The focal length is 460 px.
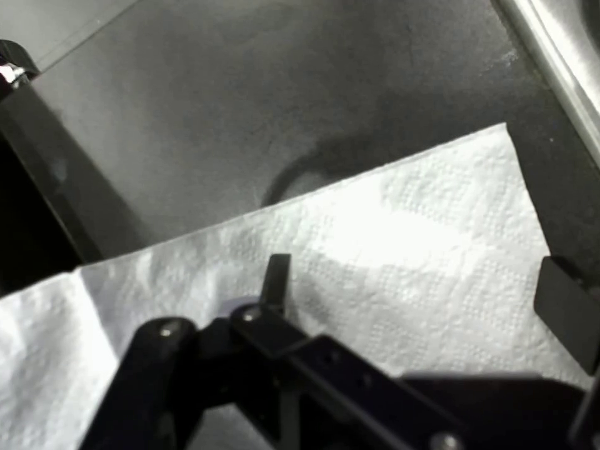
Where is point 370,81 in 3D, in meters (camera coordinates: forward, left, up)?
(0.169, -0.026, 0.053)

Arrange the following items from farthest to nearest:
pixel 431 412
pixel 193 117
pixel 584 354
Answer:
pixel 193 117
pixel 584 354
pixel 431 412

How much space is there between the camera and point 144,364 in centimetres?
9.8

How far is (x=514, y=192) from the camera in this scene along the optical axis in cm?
16.0

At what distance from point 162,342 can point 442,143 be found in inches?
4.59

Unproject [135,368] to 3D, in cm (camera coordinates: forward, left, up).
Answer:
(9.7, 3.3, -2.9)

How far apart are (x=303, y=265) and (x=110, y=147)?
92mm

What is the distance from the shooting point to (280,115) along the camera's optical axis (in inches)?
6.92

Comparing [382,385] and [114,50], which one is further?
[114,50]

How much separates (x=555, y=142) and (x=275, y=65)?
107 millimetres

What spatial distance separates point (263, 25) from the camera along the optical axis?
6.90 inches

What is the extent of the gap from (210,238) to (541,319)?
0.12 metres

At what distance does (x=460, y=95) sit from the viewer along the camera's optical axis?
0.533 feet

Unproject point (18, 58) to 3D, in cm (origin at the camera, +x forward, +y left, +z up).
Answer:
(28.9, 16.9, 10.0)

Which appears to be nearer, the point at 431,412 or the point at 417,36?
the point at 431,412

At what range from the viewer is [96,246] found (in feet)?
0.64

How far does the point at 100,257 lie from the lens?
0.638 ft

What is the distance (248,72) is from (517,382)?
0.14m

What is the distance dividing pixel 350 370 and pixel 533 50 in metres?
0.13

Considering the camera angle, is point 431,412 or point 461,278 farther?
point 461,278

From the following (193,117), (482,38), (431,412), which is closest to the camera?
(431,412)

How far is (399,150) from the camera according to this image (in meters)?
0.17

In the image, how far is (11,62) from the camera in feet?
0.93
